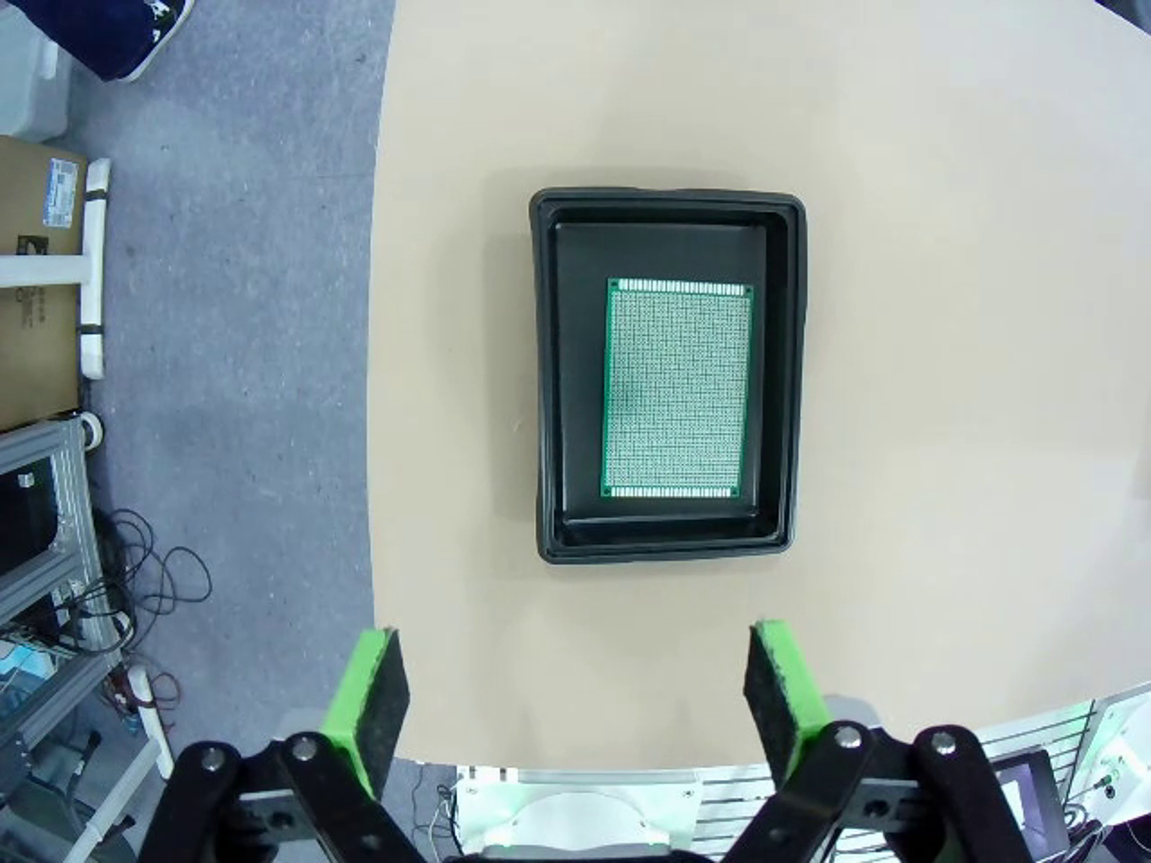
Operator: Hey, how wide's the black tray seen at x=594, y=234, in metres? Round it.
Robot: 0.13 m or so.
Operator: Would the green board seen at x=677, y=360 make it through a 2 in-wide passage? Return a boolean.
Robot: false
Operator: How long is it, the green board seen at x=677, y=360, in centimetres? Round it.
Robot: It's about 12 cm long.
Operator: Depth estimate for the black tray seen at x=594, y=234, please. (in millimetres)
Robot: Approximately 327 mm.
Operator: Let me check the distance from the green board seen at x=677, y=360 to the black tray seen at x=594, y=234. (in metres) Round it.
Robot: Somewhere around 0.08 m.
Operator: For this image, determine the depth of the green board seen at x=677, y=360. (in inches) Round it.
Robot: Depth: 14 in.
